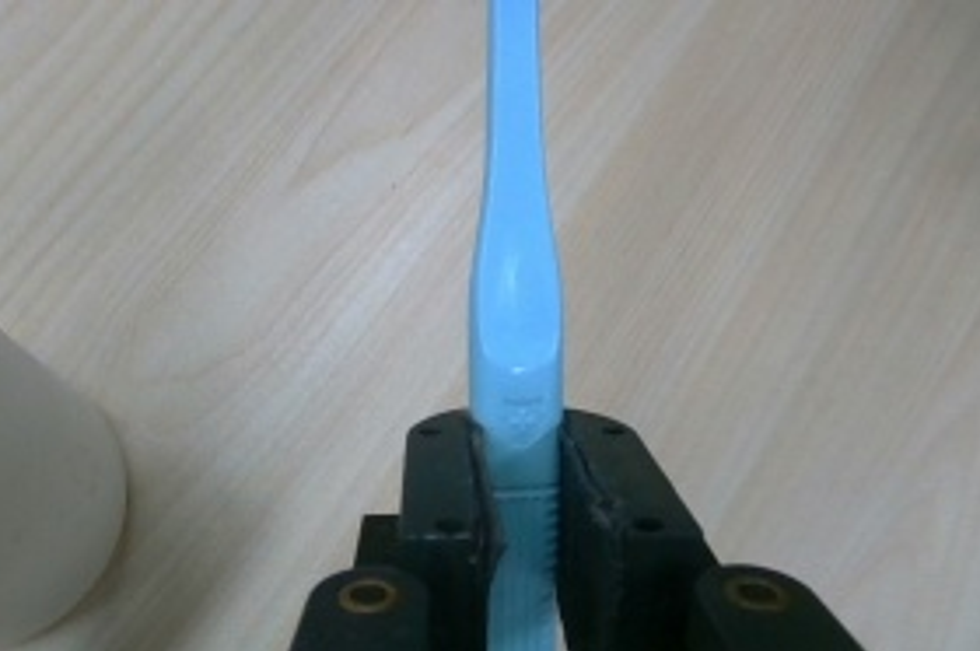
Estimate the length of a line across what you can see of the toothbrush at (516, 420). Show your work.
Actual size ≈ 1.0 cm
Opposite edges: (477, 420), (558, 420)
Size in pixels = 558 - 477 = 81 px
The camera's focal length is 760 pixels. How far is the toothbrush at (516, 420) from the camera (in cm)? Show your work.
Distance = focal length × actual size / size in pixels = 760 × 1.0 / 81 = 9.4 cm
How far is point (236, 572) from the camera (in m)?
0.187
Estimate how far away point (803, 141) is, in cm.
23.4
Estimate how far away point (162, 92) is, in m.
0.218
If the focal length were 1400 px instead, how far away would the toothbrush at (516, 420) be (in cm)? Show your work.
Distance = focal length × actual size / size in pixels = 1400 × 1.0 / 81 = 17.3 cm
